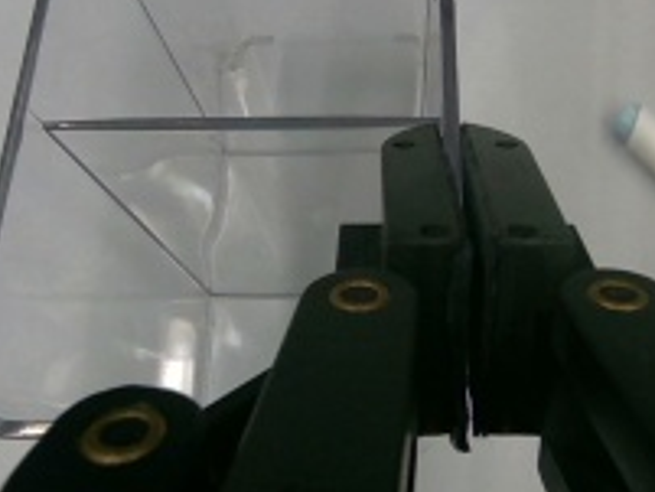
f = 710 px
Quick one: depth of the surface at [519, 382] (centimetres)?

around 8.5cm

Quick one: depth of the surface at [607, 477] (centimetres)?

around 7.1cm

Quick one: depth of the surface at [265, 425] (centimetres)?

around 6.2cm

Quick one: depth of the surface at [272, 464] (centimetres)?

around 5.8cm

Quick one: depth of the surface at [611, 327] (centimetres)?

around 7.0cm

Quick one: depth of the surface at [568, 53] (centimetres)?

around 22.2cm

